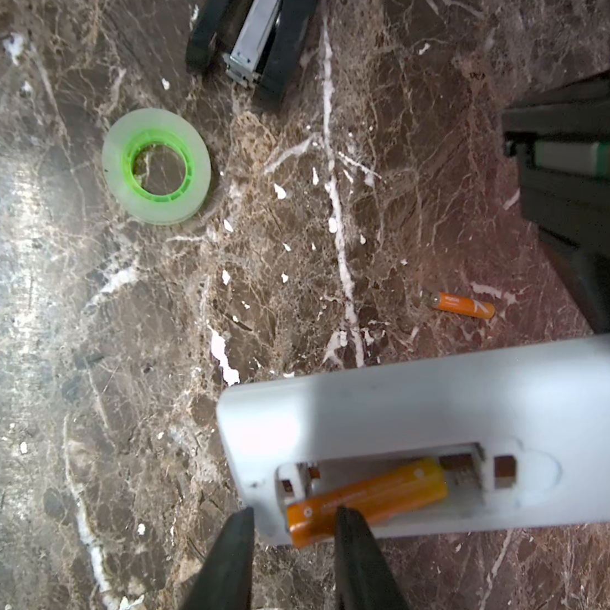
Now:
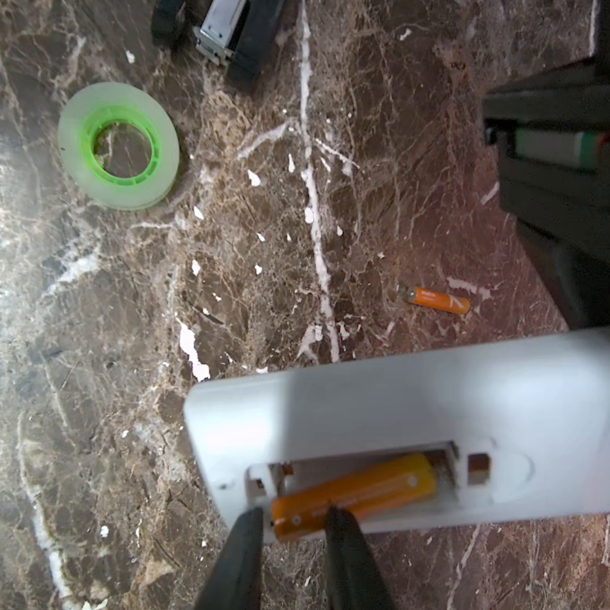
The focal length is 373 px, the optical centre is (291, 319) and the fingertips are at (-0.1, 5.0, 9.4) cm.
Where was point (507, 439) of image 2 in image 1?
[533, 441]
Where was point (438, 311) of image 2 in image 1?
[463, 316]
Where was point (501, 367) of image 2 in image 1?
[525, 369]
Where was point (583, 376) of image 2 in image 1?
[608, 378]
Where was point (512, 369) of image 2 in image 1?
[536, 372]
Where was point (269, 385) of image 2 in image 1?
[296, 389]
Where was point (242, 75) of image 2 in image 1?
[268, 95]
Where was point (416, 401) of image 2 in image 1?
[440, 403]
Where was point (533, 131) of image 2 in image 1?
[551, 143]
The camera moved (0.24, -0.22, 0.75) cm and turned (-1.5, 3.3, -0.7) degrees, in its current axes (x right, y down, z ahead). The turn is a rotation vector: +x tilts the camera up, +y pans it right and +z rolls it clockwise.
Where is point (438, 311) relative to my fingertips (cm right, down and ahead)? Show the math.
Match in image 1: (463, 316)
Lens distortion: small
Corrected for the turn = (463, 316) rotated by (1.5, -3.3, 0.7) degrees = (438, 308)
Disparity in y = 308 - 311 = -3 px, too small to triangulate
Depth by eye ≈ 25.0 cm
Right of the camera = (x - centre x) · depth / focal length = (438 - 291) · 25.0 / 373 = 9.9 cm
Down from the camera = (y - centre y) · depth / focal length = (311 - 319) · 25.0 / 373 = -0.5 cm
From the fingertips = (right, down, depth) - fingertips = (9.9, -0.5, 25.0) - (-0.1, 5.0, 9.4) = (10.0, -5.5, 15.6) cm
Would the fingertips close on that exact spot? no
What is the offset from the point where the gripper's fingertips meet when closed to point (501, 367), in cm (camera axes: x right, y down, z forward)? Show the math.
Match in image 1: (525, 369)
Lens distortion: small
Corrected for the turn = (525, 369) rotated by (1.5, -3.3, 0.7) degrees = (495, 360)
Disparity in y = 360 - 367 = -7 px, too small to triangulate
Depth by eye ≈ 8.4 cm
Right of the camera = (x - centre x) · depth / focal length = (501 - 291) · 8.4 / 373 = 4.7 cm
Down from the camera = (y - centre y) · depth / focal length = (367 - 319) · 8.4 / 373 = 1.1 cm
From the fingertips = (right, down, depth) - fingertips = (4.7, 1.1, 8.4) - (-0.1, 5.0, 9.4) = (4.8, -3.9, -1.0) cm
Would the fingertips close on that exact spot? no
